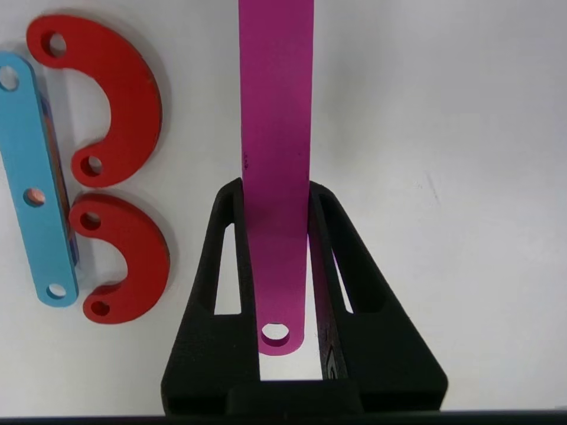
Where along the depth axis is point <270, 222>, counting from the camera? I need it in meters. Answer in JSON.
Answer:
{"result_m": 0.122}
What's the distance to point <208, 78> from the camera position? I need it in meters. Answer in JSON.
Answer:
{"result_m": 0.160}
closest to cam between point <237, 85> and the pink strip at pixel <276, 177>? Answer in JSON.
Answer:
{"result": "pink strip at pixel <276, 177>"}
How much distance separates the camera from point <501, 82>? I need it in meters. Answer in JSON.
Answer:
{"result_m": 0.175}
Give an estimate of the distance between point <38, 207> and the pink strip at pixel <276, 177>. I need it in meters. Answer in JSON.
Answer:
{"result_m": 0.118}
